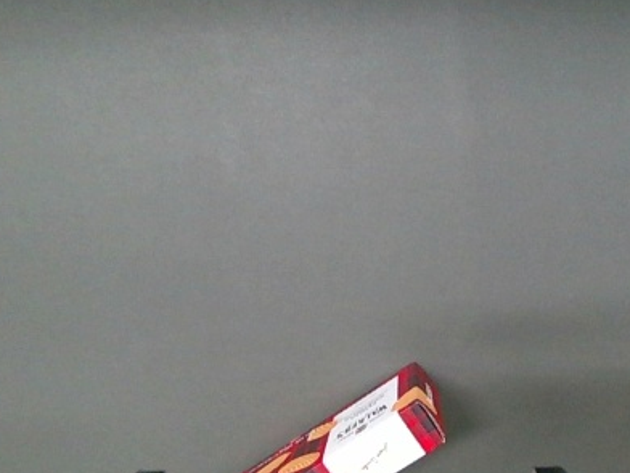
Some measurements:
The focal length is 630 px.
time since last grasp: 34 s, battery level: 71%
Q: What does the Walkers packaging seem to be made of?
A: Thin printed cardboard
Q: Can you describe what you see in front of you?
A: I see a mostly empty, plain grey surface. Near the bottom of the view is red Walkers packaging with a white panel and pictures of biscuits, partly cut off by the edge. Small dark tips, probably my gripper's, show at the bottom edge.
Q: How far are the spot at <229, 123> and the red box located at <327, 464> from each other? Answer in centimetres.
A: about 29.4 cm
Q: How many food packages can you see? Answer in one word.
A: One
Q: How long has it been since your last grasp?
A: It has been 34 seconds since my last grasp.
Q: Please tell me the depth of the spot at <394, 292> as seen from the camera. Answer in centimetres.
A: about 54.6 cm
